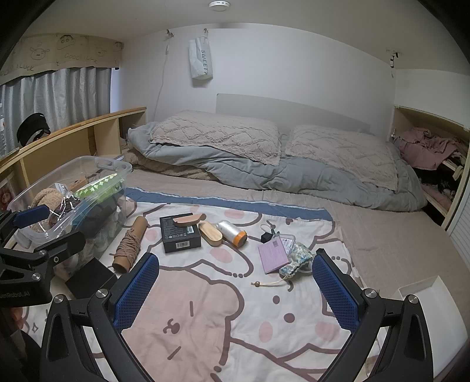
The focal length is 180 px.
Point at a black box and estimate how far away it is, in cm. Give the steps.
Pixel: (176, 238)
Opposite edges: (161, 235), (198, 228)
Size in pixels = sqrt((198 - 161)**2 + (235 - 228)**2) = 38 px
Real size ~ 9.7 cm
Depth = focal length * real size / size in pixels = 180 * 9.7 / 38 = 45.9 cm
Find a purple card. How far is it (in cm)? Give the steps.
Pixel: (273, 255)
Opposite edges: (260, 259), (284, 250)
Size in pixels = sqrt((284 - 260)**2 + (259 - 250)**2) = 26 px
Real size ~ 6.6 cm
Depth = focal length * real size / size in pixels = 180 * 6.6 / 26 = 45.7 cm
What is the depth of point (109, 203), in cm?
43.1
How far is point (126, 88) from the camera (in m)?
1.043
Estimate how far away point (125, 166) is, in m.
0.471
